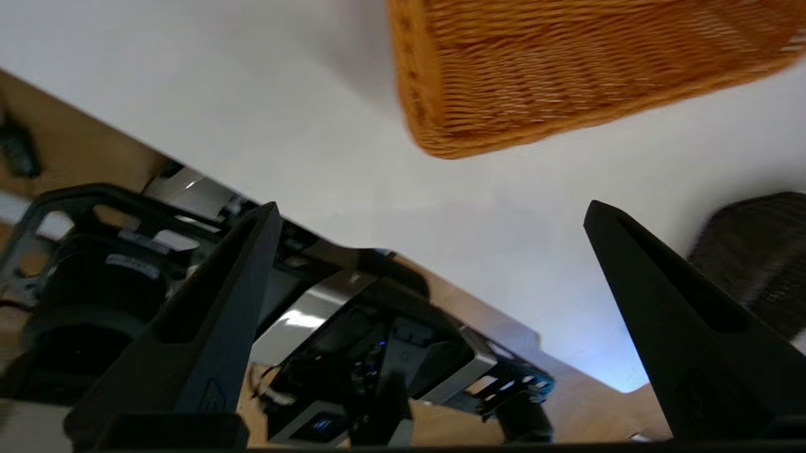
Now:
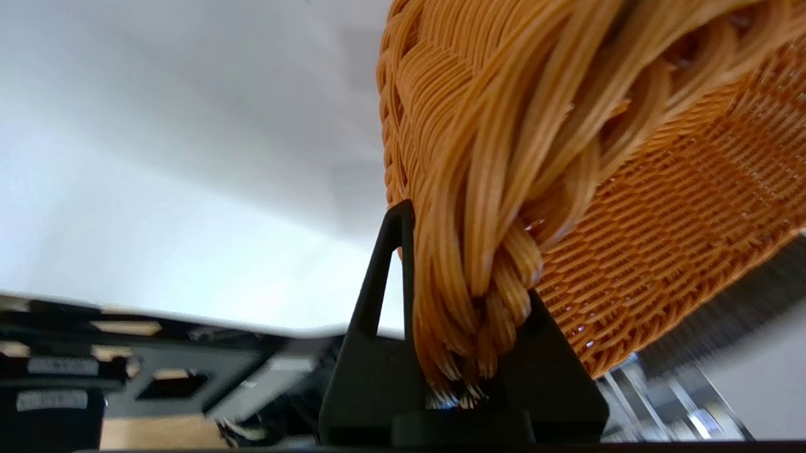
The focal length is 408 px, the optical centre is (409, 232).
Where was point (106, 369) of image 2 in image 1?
[173, 255]
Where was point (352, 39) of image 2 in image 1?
out of view
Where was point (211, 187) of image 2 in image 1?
[289, 60]
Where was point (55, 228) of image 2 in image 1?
[173, 79]
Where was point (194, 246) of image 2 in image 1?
[267, 122]
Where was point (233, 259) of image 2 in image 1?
[295, 144]
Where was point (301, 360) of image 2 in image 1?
[338, 295]
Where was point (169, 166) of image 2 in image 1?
[262, 32]
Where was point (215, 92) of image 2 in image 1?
out of view
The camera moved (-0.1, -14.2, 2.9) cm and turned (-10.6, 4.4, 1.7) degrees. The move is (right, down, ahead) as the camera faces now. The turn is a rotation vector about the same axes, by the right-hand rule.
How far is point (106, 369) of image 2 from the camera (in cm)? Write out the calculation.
Match in image 1: (173, 255)
Lens distortion: small
Corrected for the turn = (173, 255) rotated by (10.6, -4.4, -1.7) degrees = (127, 186)
Parallax in y = 186 - 369 = -183 px
Pixels from centre = 186 - 232 = -46 px
Depth = (focal length * move down - pixels from centre * move ahead) / parallax = (408 * (-14.2) - (-46) * 2.9) / (-183) = (-5793.6 - (-133.4)) / (-183) = -5660.2 / (-183) = 30.9 cm
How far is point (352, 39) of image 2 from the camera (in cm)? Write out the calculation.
Match in image 1: out of view, so can't triangulate
Depth: about 18.3 cm
